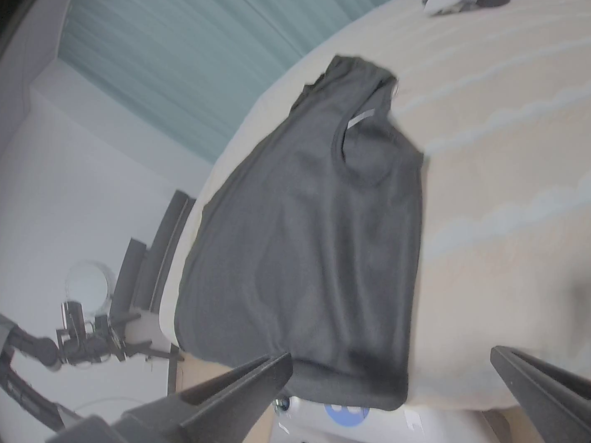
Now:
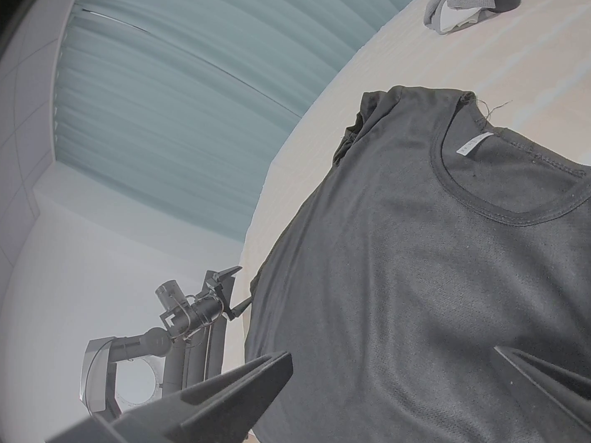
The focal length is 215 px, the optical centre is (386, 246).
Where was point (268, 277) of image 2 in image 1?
[218, 201]
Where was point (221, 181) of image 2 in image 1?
[209, 102]
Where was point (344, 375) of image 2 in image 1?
[233, 278]
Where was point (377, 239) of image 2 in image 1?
[284, 181]
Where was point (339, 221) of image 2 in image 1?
[272, 162]
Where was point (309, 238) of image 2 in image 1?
[252, 172]
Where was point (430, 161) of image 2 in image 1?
[337, 127]
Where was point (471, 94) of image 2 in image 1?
[393, 78]
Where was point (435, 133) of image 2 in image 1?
[354, 104]
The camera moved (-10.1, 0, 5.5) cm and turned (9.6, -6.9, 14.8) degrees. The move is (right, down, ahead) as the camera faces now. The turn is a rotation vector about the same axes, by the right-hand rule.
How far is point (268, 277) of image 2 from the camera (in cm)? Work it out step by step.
Match in image 1: (218, 201)
Lens distortion: too large to triangulate
Estimated depth ~ 43.4 cm
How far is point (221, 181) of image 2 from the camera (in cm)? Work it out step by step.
Match in image 1: (209, 102)
Lens distortion: too large to triangulate
Estimated depth ~ 166.6 cm
